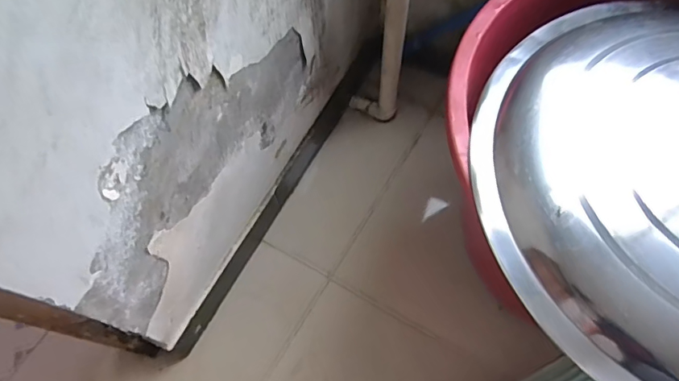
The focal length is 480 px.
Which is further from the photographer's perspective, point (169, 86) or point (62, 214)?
point (169, 86)

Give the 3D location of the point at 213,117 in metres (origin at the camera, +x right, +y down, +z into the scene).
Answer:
(-0.213, -0.125, 0.836)

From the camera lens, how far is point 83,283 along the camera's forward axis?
71.1 cm

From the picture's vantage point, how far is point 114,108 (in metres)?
0.62

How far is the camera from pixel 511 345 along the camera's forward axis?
1.08 metres

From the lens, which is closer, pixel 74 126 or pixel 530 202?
pixel 74 126

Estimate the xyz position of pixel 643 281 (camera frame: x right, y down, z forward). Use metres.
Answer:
(0.371, 0.111, 0.556)

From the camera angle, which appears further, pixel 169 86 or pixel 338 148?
pixel 338 148

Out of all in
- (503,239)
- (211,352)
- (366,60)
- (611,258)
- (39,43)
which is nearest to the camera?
(39,43)

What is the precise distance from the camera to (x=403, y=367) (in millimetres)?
1119

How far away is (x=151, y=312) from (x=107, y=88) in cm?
48.6

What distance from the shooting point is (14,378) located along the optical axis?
3.924 ft

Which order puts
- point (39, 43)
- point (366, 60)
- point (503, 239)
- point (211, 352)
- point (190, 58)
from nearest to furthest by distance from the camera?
point (39, 43) → point (503, 239) → point (190, 58) → point (211, 352) → point (366, 60)

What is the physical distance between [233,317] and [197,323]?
0.09 m

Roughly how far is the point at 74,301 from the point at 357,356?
0.64 meters

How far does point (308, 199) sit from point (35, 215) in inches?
33.42

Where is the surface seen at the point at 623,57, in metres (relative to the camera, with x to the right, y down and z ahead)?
(0.471, -0.220, 0.765)

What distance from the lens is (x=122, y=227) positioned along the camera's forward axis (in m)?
0.74

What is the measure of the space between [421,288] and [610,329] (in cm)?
65.9

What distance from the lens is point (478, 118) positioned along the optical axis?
73.2 centimetres

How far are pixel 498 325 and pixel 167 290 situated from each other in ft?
2.43

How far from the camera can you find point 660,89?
2.451 feet

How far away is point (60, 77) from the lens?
53.2cm
